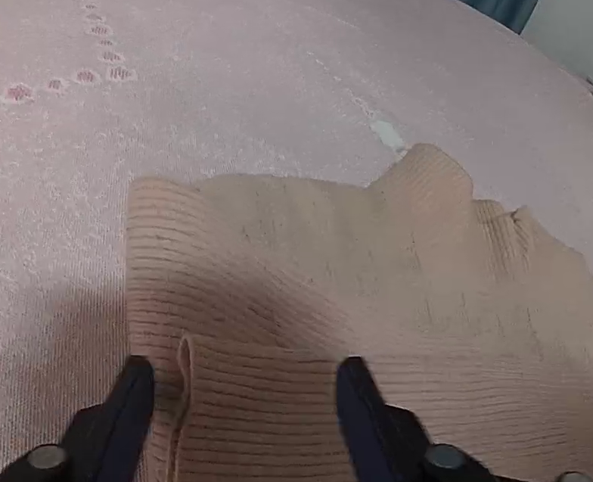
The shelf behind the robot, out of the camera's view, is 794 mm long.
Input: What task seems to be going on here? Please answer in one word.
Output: Folding
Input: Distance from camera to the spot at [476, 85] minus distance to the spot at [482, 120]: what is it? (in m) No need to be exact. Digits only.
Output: 0.10
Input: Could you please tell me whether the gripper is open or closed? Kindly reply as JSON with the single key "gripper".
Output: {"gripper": "open"}
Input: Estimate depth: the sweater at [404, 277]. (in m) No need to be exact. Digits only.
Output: 0.22
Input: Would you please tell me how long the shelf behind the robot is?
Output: 794 mm
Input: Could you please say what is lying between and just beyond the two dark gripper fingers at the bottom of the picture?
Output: A ribbed, peach-beige piece of fabric
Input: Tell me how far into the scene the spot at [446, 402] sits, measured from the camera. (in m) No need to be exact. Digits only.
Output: 0.17
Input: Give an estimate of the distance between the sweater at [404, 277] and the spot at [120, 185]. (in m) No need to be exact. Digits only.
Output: 0.14
